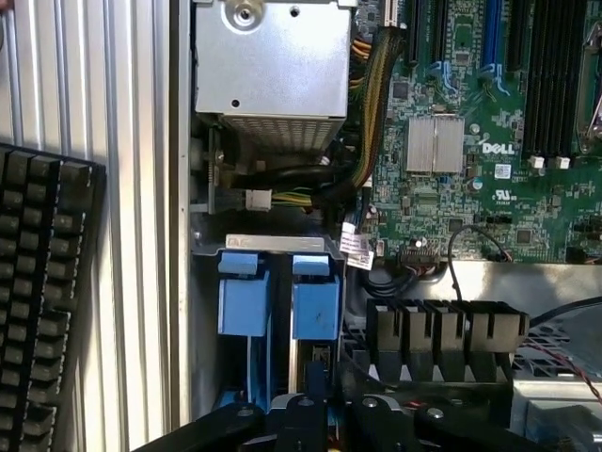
How far does point [424, 98] lie from the point of view of this shot (millimetres)? A rough figure will do. Leave out the unit. -> 288
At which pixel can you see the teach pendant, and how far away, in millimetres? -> No teach pendant visible.
Estimate, in the real 3D scene, the distance from point [28, 18] to the keyboard at [42, 300]. In millimetres, please. A rough figure will do. Leave out the unit. -> 231
